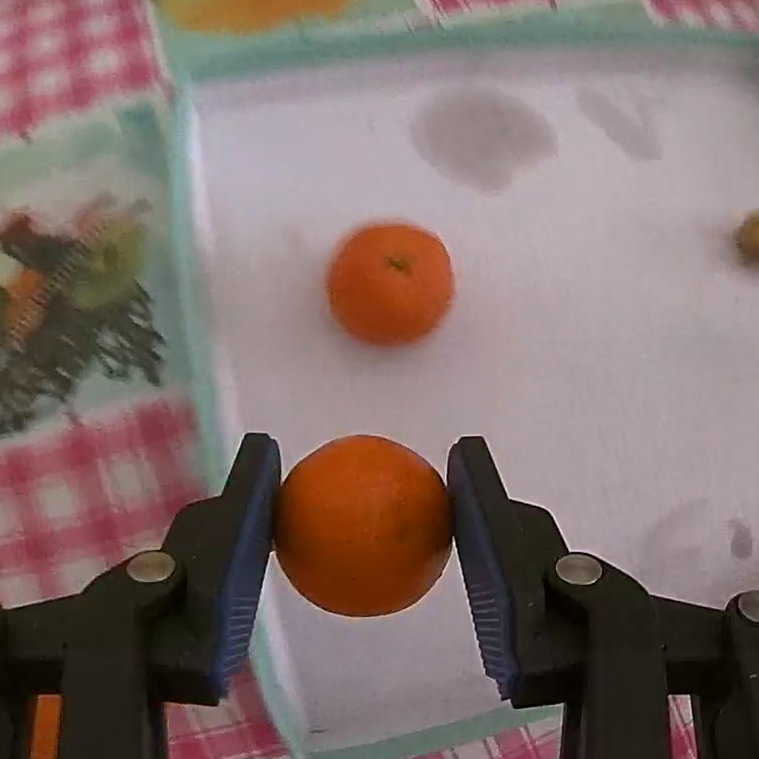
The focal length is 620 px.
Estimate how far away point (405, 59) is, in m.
0.230
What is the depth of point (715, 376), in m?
0.207
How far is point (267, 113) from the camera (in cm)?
23.3
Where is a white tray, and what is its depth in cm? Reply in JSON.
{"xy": [644, 390], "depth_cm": 20.3}
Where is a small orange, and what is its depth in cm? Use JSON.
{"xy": [387, 272], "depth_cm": 17.7}
